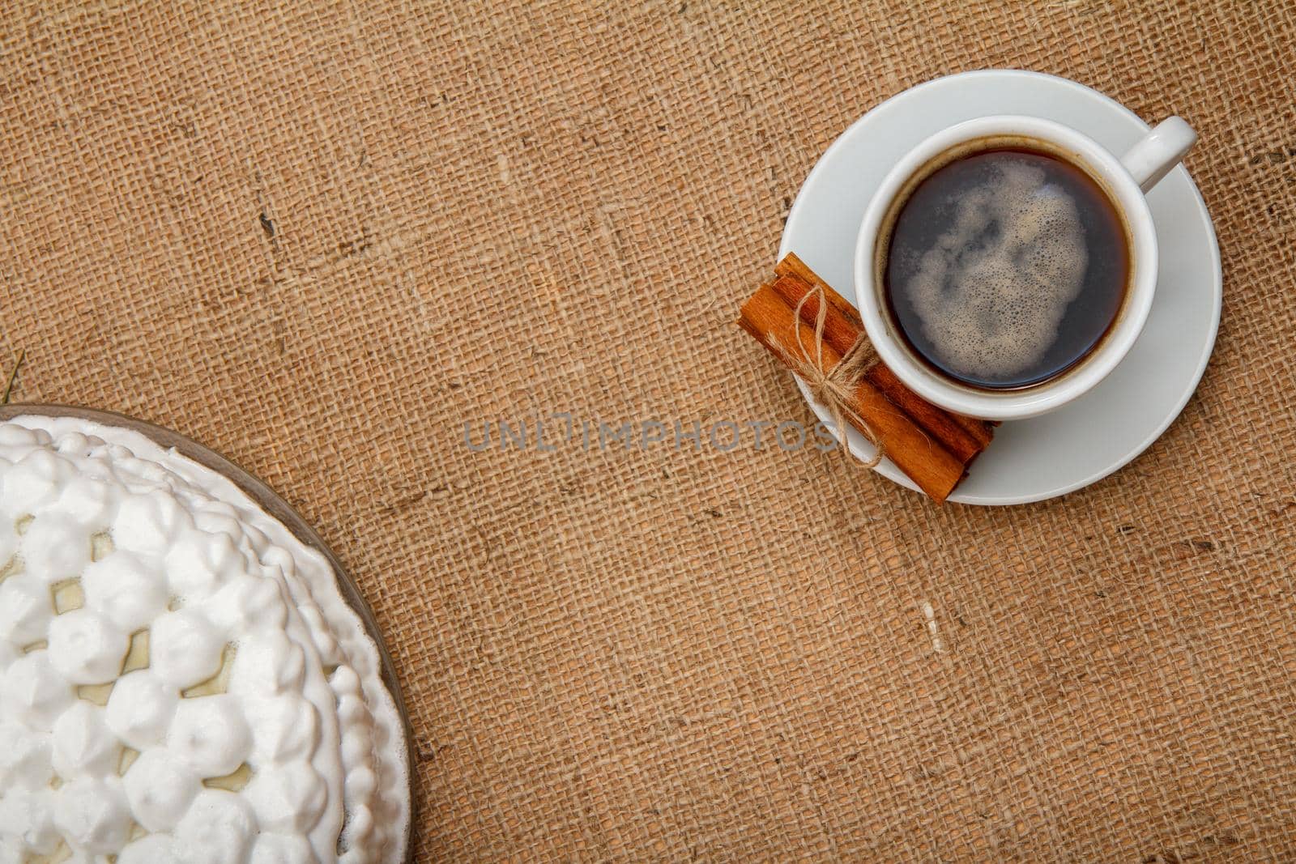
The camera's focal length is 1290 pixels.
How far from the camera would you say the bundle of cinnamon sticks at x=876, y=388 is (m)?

roughly 0.420 metres

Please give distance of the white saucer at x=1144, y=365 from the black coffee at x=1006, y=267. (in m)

roughly 0.059 metres

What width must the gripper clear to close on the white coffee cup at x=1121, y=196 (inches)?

roughly 3.4 inches

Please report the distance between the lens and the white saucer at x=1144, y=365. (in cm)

roughly 41.8 centimetres

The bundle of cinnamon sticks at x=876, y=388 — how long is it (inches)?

roughly 3.5 inches

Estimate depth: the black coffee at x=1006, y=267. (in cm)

roughly 40.3 centimetres

